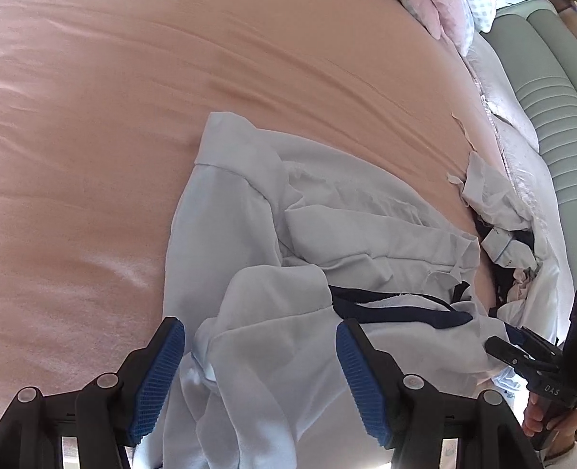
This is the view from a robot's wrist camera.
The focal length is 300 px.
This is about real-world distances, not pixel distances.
**Question:** Report the point-to-point distance between the spot at pixel x=227, y=210 and the spot at pixel x=177, y=144.
**Answer:** 0.062 meters.

**Question:** Depth estimate for the spot at pixel x=280, y=259, please.
**Answer:** 0.157 meters.

**Question:** Measure the straight-line distance from the spot at pixel x=280, y=259 to the spot at pixel x=454, y=90.
**Answer:** 0.618 meters.

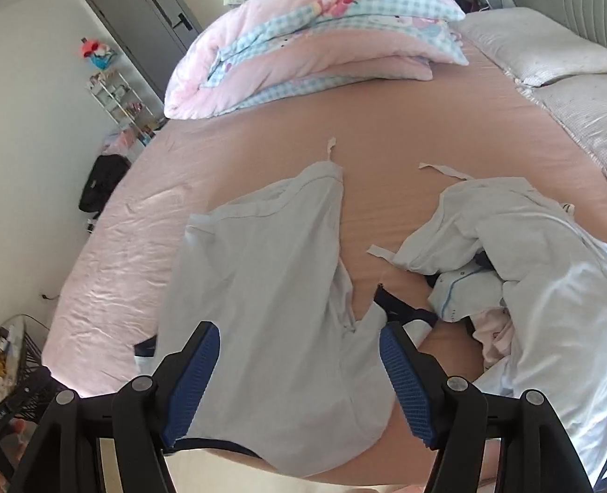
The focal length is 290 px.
**Question:** Report the point-to-point distance between the spot at pixel x=242, y=93 and the spot at pixel x=154, y=205.
**Answer:** 0.429 meters.

**Question:** Depth estimate for the spot at pixel x=118, y=369, please.
**Answer:** 0.441 meters.

**Question:** Measure the straight-line distance from the spot at pixel x=152, y=205 to the spot at pixel x=285, y=252.
**Answer:** 0.590 meters.

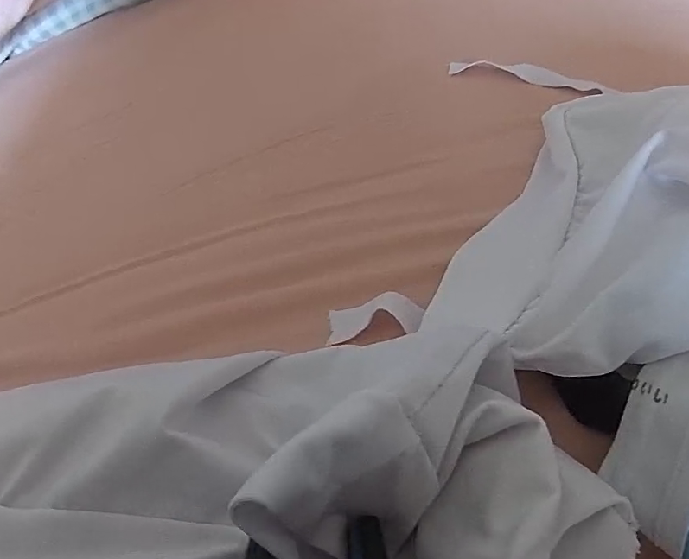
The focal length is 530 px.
**Question:** Report the point-to-point distance between the spot at pixel x=623, y=27 and the spot at pixel x=26, y=162.
**Answer:** 0.468 meters.

**Question:** Depth estimate for the spot at pixel x=657, y=419, please.
**Answer:** 0.115 meters.

**Question:** Measure the straight-line distance from the spot at pixel x=199, y=215 to the spot at pixel x=427, y=523.
**Answer:** 0.198 meters.

